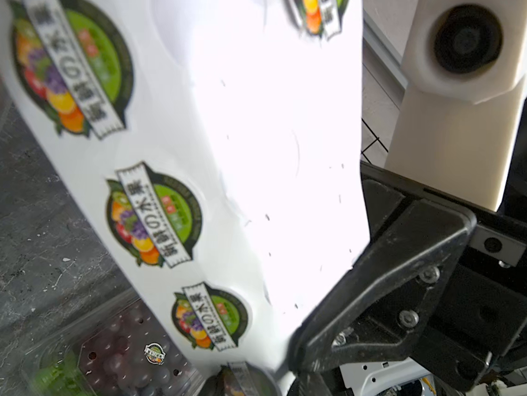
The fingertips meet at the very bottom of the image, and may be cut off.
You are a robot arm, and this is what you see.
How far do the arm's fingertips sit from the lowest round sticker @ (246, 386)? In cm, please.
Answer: 0.7 centimeters
